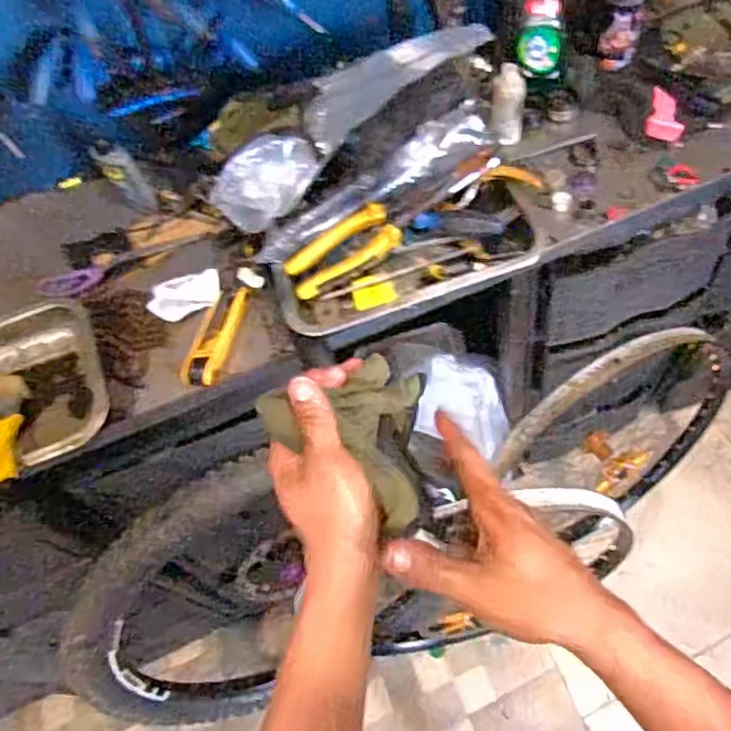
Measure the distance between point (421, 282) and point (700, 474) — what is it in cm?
103.8

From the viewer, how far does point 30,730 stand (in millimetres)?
1497

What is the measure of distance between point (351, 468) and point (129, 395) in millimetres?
426

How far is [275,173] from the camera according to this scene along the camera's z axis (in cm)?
70.0

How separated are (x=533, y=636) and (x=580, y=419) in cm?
85.4

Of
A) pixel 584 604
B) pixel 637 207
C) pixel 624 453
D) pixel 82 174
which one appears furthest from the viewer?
pixel 624 453

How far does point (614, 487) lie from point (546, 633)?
85.6 centimetres

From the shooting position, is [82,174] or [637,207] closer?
[637,207]

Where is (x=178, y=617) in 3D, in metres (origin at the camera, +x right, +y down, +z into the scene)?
(-0.264, 0.367, 1.034)

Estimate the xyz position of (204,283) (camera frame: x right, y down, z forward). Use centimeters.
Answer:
(-18.3, -10.2, 78.0)

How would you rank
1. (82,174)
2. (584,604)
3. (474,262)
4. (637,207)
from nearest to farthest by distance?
(584,604)
(474,262)
(637,207)
(82,174)

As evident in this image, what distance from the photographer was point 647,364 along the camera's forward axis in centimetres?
113.7

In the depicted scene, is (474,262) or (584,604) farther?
(474,262)

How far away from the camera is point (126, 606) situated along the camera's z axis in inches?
38.54

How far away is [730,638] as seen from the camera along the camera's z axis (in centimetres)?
133.2

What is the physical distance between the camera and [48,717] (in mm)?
1490

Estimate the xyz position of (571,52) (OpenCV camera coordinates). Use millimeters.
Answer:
(310, -469, 869)

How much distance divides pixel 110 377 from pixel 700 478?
1234 millimetres

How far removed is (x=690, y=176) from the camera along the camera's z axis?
751 mm

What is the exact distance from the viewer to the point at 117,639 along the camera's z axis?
998mm

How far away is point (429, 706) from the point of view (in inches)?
53.28

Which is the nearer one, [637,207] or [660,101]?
[637,207]

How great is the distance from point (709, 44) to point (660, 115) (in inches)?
7.83
